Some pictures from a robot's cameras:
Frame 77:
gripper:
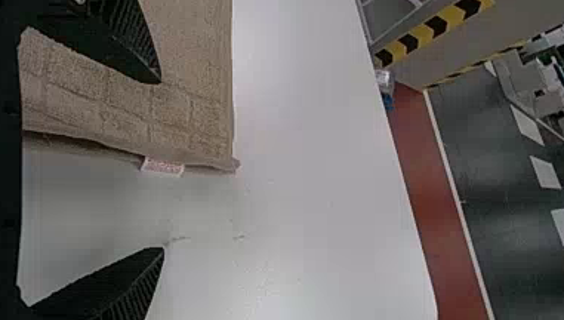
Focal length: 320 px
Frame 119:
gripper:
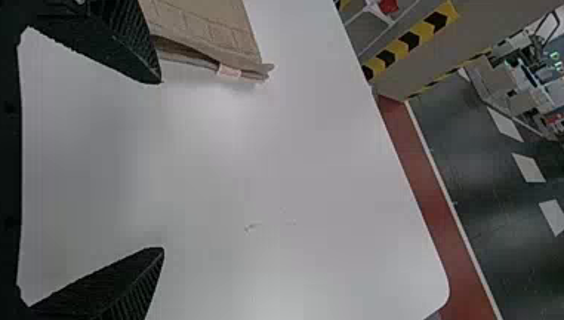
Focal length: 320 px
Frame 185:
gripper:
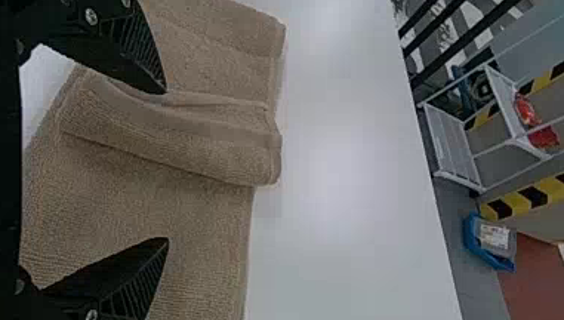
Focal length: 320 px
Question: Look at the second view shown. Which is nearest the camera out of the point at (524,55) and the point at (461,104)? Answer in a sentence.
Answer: The closer one is the point at (461,104).

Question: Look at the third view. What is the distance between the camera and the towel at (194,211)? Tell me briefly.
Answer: Looks like 25 cm.

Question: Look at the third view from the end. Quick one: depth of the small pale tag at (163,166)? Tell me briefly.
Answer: About 22 cm from the camera.

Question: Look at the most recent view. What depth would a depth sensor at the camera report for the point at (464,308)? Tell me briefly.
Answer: 150 cm.

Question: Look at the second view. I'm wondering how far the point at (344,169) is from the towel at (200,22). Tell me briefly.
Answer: Straight line: 23 cm.

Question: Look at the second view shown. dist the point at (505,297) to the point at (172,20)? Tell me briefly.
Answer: Best guess: 329 cm.

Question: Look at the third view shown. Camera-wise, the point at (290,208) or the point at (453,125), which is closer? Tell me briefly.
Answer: Going with the point at (290,208).

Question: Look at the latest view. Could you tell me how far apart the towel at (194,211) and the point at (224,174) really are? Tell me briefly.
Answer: Close to 4 cm.

